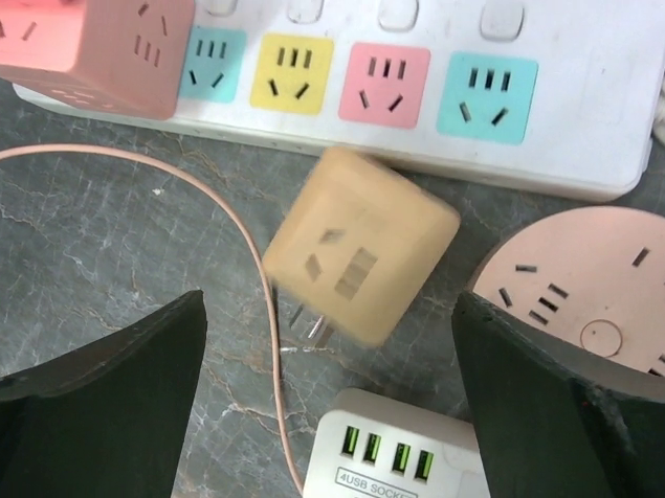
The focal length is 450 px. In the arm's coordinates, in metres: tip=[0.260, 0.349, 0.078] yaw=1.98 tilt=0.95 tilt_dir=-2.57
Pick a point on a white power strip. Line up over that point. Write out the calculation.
White power strip: pixel (393, 451)
Going straight down, the gripper lands at: (338, 296)
Gap right in the picture ~ 0.016 m
Gap up in the picture ~ -0.065 m
Picture right, in the arm's axes = (cos(yaw), sin(yaw)) = (cos(1.98), sin(1.98)) = (-0.398, 0.917)
Picture up, in the arm's axes = (-sin(yaw), cos(yaw)) = (-0.917, -0.398)
Move = gap right * picture right + gap up * picture up = 0.016 * (-0.398, 0.917) + (-0.065) * (-0.917, -0.398) = (0.053, 0.041) m
Goal = tip + move = (0.260, 0.349) + (0.053, 0.041) = (0.313, 0.390) m
Length of the move = sqrt(0.053**2 + 0.041**2) = 0.067 m
Lined up before moving (within 0.02 m)? 0.067 >= 0.02, so no
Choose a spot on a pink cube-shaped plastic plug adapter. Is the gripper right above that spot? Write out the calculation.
Pink cube-shaped plastic plug adapter: pixel (90, 50)
Going straight down, the gripper lands at: (338, 296)
Gap right in the picture ~ -0.084 m
Gap up in the picture ~ 0.088 m
Picture right, in the arm's axes = (cos(yaw), sin(yaw)) = (cos(1.98), sin(1.98)) = (-0.398, 0.917)
Picture up, in the arm's axes = (-sin(yaw), cos(yaw)) = (-0.917, -0.398)
Move = gap right * picture right + gap up * picture up = -0.084 * (-0.398, 0.917) + 0.088 * (-0.917, -0.398) = (-0.047, -0.112) m
Goal = tip + move = (0.260, 0.349) + (-0.047, -0.112) = (0.213, 0.237) m
Length of the move = sqrt((-0.047)**2 + (-0.112)**2) = 0.121 m
Lined up (within 0.02 m)? 0.121 >= 0.02, so no
